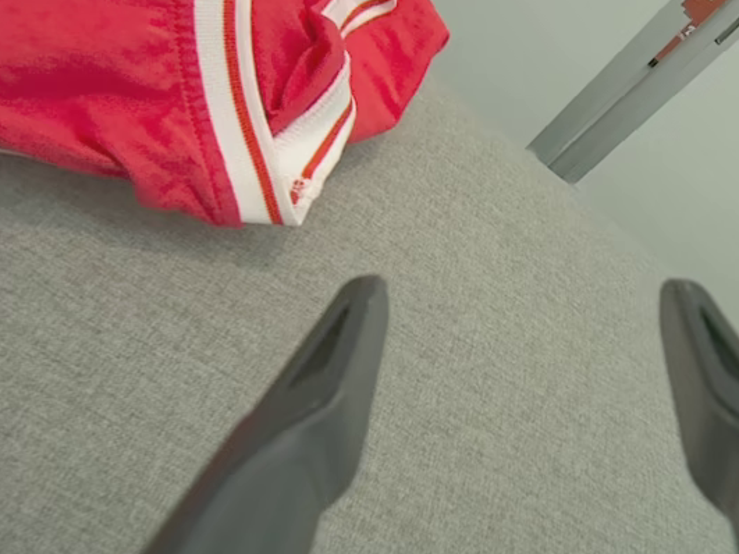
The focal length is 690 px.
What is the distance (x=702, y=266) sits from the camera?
79.9 cm

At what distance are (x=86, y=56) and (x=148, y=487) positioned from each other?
117mm

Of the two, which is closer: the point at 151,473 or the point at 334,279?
the point at 151,473

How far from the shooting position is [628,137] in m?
0.731

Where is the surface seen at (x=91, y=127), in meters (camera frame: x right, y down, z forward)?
(-0.076, -0.042, 0.204)

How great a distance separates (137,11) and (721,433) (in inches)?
7.82

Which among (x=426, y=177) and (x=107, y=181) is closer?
(x=107, y=181)

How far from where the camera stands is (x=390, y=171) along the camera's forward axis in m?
0.328

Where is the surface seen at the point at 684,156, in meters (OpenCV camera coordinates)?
(0.357, -0.138, 0.724)

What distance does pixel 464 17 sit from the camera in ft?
2.290

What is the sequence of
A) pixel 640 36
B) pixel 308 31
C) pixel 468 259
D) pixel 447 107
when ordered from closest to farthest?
pixel 308 31, pixel 468 259, pixel 447 107, pixel 640 36

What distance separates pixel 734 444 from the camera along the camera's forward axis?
0.236 feet

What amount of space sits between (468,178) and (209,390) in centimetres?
20.2

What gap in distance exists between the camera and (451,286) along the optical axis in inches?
11.77

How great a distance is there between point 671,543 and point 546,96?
55.4 centimetres

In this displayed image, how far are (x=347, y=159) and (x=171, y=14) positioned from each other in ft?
0.373

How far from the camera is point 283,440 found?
0.256 feet

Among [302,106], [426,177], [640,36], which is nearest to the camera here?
[302,106]

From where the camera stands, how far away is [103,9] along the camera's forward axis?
205mm

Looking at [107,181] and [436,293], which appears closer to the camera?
[107,181]

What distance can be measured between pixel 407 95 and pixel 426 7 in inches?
2.27

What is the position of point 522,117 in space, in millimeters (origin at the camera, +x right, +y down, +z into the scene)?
(172, -181, 750)

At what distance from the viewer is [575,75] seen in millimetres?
703
